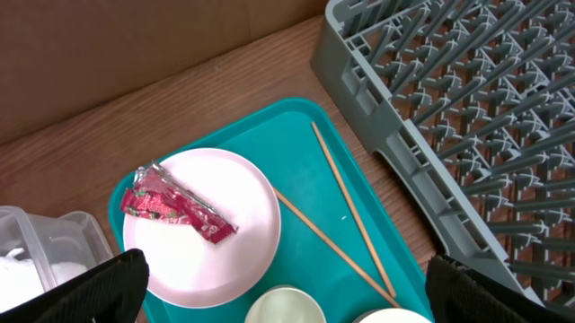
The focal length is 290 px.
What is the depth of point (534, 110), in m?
0.397
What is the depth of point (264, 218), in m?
0.360
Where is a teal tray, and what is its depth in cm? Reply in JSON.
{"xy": [270, 137], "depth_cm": 39.0}
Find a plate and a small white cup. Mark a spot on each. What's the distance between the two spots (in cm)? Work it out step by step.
Plate: pixel (204, 273), depth ≈ 34.6 cm
Small white cup: pixel (284, 305), depth ≈ 26.7 cm
Gap across the image ≈ 9.6 cm
Depth gap = 34.6 - 26.7 = 7.9 cm
Distance = sqrt(gap across the image^2 + depth gap^2) = sqrt(9.6^2 + 7.9^2) = 12.4 cm
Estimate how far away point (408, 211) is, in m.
0.378
